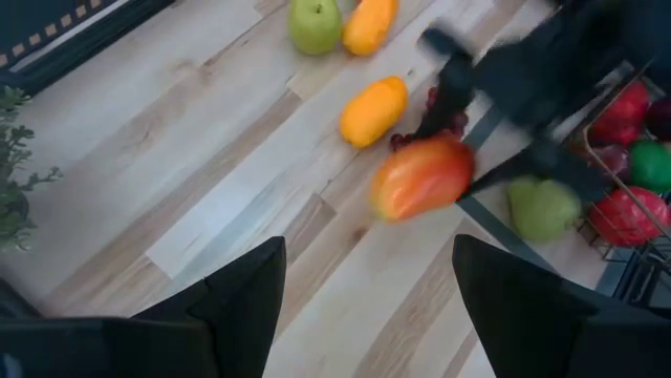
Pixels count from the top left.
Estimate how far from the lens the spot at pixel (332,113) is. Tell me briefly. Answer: Depth: 18.1in.
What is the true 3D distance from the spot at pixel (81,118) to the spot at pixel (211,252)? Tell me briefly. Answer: ~8.8in
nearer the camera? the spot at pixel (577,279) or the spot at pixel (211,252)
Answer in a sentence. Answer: The spot at pixel (211,252) is closer.
